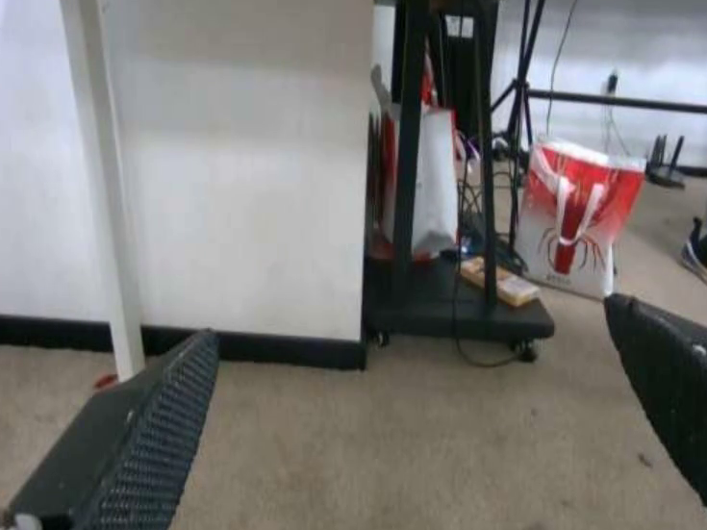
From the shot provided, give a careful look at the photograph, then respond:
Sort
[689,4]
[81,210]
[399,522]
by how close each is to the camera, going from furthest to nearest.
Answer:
1. [689,4]
2. [81,210]
3. [399,522]

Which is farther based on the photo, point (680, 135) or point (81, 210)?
point (680, 135)

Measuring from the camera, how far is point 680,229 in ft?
6.287

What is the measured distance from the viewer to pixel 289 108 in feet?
2.671

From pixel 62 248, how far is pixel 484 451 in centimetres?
82.3

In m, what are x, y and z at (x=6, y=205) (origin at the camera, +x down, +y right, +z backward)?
(-0.081, -0.637, -0.878)

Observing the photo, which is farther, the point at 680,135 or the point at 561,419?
the point at 680,135

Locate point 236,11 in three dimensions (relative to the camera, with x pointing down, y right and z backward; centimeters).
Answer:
(-30.9, -18.9, -77.7)

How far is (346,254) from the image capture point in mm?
882

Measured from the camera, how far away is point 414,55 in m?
0.897

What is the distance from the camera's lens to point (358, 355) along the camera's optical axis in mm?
933

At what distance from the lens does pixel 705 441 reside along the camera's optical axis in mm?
81

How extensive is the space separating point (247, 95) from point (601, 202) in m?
0.928

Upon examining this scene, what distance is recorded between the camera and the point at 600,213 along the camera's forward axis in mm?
1212

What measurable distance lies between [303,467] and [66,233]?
56.3 centimetres

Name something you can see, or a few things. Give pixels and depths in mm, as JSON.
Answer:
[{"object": "black cart", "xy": [446, 306], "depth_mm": 1013}]

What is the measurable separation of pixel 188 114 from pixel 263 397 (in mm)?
397

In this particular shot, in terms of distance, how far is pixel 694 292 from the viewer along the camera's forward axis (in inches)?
54.93
